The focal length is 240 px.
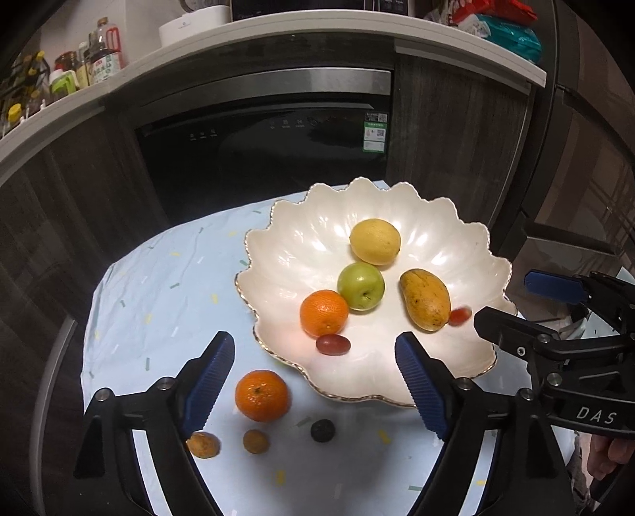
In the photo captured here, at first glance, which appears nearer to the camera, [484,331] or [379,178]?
[484,331]

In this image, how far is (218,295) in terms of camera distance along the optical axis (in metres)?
0.279

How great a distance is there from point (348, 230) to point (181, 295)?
23.4cm

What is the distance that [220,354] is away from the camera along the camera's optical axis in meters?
0.094

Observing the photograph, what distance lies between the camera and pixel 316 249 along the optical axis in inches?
12.01

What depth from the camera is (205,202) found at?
0.573 meters

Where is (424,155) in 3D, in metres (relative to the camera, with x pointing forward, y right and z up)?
(0.433, 0.229, 0.238)

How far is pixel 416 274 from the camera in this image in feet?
0.804

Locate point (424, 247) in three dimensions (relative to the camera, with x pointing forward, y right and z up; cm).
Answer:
(29.9, 14.5, 3.0)

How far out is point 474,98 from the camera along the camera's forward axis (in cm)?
30.9

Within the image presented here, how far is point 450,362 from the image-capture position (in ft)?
0.617

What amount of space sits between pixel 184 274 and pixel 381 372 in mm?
273

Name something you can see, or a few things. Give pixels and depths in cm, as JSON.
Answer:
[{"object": "pale blue cloth-covered table", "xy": [159, 286], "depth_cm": 28.8}, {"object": "green apple", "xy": [360, 286], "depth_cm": 22.6}, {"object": "small dark round fruit", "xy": [322, 431], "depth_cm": 17.0}, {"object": "darker oblong red tomato", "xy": [332, 343], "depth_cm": 20.7}, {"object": "orange tangerine", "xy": [324, 312], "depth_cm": 21.0}, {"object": "yellow lemon", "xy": [374, 241], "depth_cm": 25.9}]

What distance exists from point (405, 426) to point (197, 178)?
2.031ft

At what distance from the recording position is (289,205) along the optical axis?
0.956 ft

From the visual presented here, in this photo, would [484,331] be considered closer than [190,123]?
Yes

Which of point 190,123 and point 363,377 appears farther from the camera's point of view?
point 190,123

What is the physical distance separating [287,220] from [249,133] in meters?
0.282
